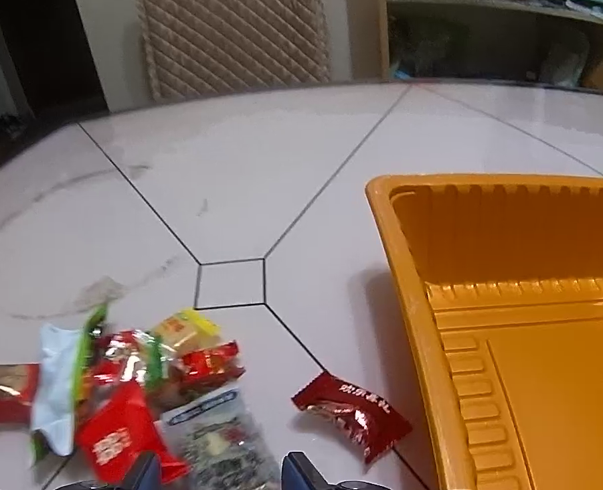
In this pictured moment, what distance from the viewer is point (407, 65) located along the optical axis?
1.321 metres

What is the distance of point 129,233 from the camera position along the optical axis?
38.5 centimetres

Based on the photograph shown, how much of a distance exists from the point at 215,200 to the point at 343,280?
5.67 inches

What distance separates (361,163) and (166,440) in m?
0.308

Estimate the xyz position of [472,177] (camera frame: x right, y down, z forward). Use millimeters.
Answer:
(103, -44, 290)

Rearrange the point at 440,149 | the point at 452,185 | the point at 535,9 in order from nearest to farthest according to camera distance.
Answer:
1. the point at 452,185
2. the point at 440,149
3. the point at 535,9

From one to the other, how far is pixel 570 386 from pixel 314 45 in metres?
1.042

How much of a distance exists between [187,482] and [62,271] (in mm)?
215

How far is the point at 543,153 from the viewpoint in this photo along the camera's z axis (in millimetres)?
464

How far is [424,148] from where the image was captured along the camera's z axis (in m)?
0.468

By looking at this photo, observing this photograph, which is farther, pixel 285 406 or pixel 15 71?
pixel 15 71

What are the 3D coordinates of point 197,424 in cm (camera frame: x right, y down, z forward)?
(-4.7, 8.2, 21.6)

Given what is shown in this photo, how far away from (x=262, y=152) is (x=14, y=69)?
299.0cm

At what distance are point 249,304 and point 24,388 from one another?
14.6cm

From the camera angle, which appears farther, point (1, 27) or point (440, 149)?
point (1, 27)

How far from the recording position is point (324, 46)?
3.696 ft

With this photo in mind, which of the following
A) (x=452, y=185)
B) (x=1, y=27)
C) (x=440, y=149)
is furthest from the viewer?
(x=1, y=27)

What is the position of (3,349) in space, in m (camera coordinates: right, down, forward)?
(-0.201, 0.065, 0.291)

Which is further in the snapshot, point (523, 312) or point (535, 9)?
point (535, 9)

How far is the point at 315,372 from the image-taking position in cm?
26.6

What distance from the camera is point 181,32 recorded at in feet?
3.591

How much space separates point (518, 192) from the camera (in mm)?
287

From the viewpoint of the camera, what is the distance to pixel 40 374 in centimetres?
24.3
